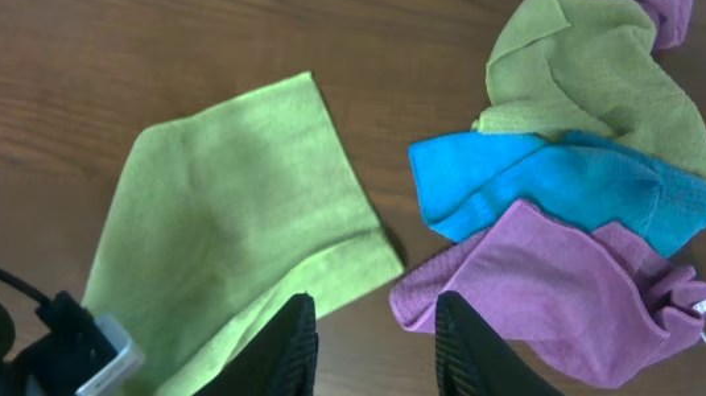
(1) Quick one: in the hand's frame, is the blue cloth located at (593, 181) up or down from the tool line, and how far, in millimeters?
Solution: 99 millimeters down
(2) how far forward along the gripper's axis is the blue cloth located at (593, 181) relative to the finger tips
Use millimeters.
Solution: 272 millimeters
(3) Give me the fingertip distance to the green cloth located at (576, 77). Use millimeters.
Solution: 383 millimeters
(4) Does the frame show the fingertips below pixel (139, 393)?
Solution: no
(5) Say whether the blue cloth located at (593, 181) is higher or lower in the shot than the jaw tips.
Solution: higher
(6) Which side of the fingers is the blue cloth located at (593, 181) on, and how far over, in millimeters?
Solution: 197 millimeters right
